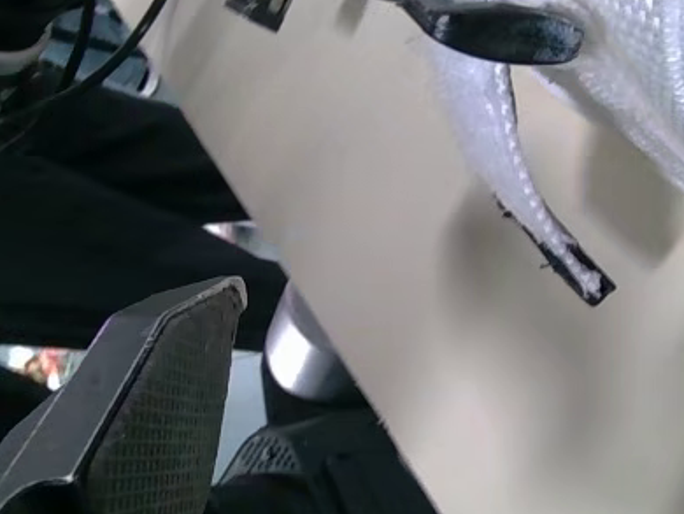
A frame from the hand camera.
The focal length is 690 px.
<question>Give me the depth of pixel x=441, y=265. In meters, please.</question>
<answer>around 0.147 m</answer>
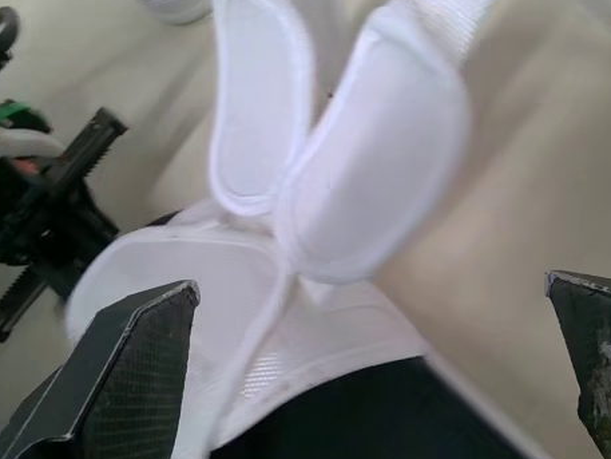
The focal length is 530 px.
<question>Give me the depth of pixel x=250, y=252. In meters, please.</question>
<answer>around 0.177 m</answer>
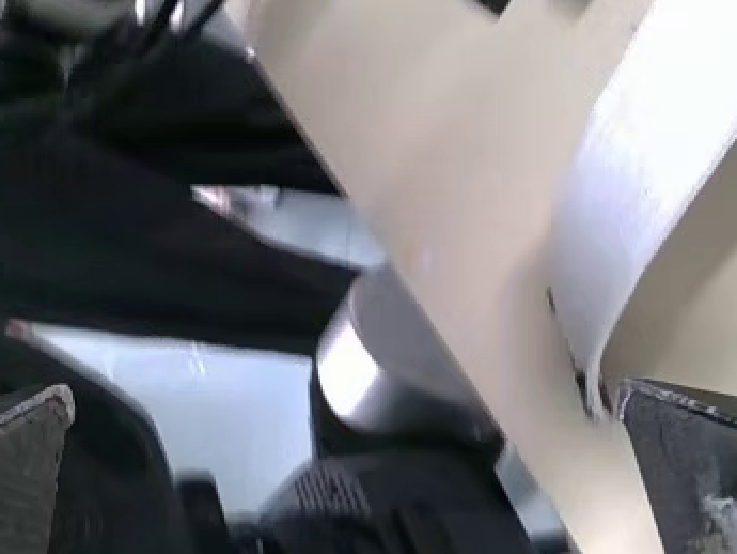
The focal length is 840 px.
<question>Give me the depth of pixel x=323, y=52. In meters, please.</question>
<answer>around 0.253 m</answer>
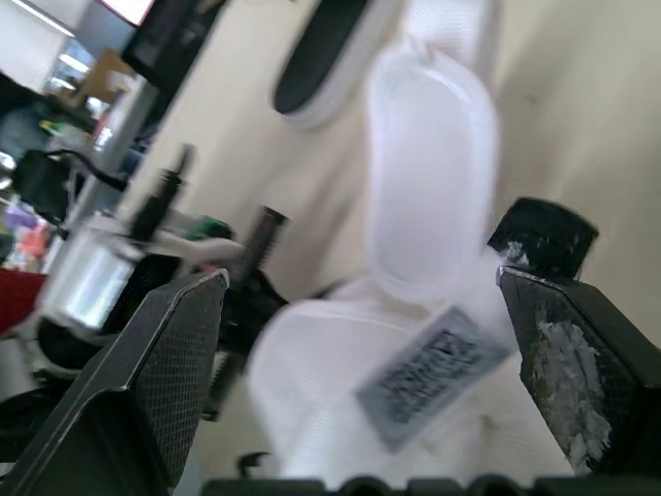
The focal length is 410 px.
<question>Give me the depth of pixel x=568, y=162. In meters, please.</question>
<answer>around 0.157 m</answer>
